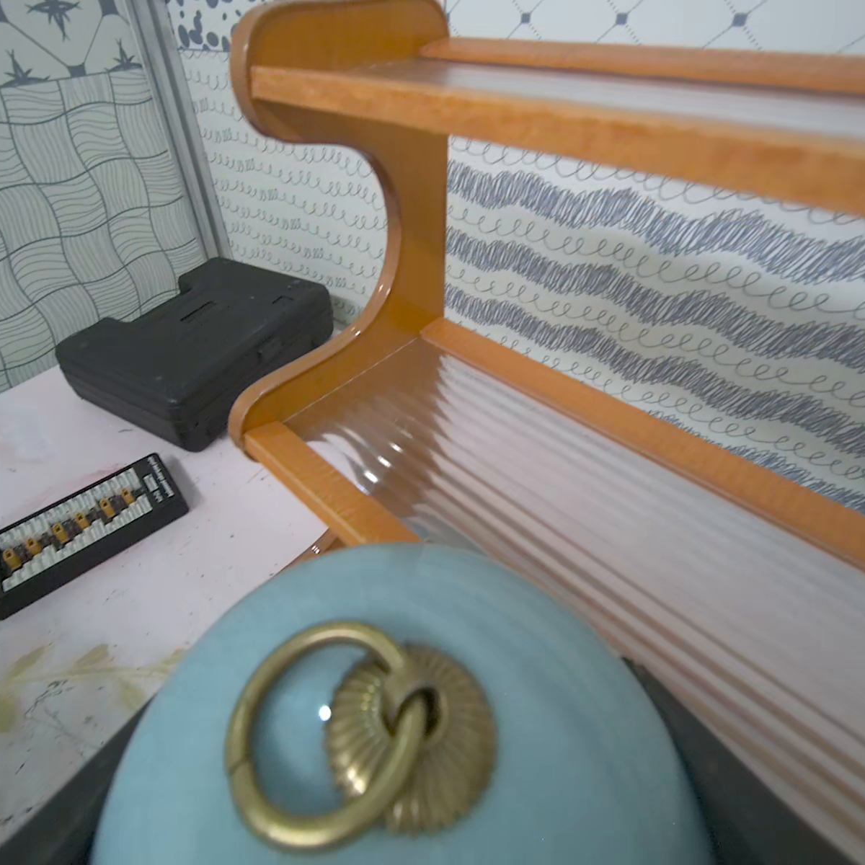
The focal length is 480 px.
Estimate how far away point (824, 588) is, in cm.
17.1
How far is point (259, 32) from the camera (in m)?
0.165
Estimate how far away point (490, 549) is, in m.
0.189
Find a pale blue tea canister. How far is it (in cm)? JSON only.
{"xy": [490, 713], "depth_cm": 6.2}
